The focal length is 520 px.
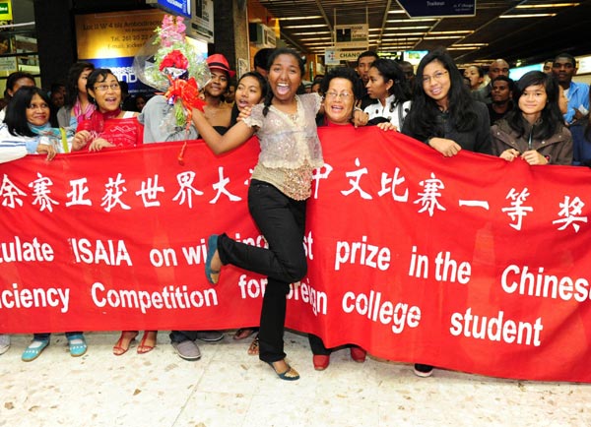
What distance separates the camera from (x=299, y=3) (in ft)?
42.3

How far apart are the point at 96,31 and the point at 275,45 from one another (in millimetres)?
6102

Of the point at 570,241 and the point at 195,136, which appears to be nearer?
the point at 570,241

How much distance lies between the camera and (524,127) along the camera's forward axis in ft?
9.38

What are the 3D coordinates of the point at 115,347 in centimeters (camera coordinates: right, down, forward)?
(-110, 83, 318)

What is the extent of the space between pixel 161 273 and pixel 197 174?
63cm

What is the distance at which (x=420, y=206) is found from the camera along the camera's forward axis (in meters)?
2.76

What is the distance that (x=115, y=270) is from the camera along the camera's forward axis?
3.12m

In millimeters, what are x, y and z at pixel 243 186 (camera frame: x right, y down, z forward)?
(-304, -159, 3041)

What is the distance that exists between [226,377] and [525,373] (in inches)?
62.4

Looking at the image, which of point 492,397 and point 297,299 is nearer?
point 492,397

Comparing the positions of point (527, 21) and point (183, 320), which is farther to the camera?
point (527, 21)

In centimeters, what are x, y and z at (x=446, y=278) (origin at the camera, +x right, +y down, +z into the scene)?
(80, 35, 273)

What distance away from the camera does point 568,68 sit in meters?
5.04

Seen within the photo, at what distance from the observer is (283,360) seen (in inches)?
111

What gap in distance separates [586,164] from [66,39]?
797 cm

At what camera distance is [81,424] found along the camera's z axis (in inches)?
95.9

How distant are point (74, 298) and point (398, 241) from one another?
1.98 meters

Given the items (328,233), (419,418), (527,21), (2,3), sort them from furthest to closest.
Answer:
(527,21) > (2,3) > (328,233) > (419,418)

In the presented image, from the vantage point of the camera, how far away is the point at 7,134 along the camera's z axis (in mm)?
3178

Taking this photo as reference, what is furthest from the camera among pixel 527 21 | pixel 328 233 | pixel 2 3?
pixel 527 21

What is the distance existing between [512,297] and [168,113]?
6.93 ft

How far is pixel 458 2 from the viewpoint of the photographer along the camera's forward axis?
11.1 meters
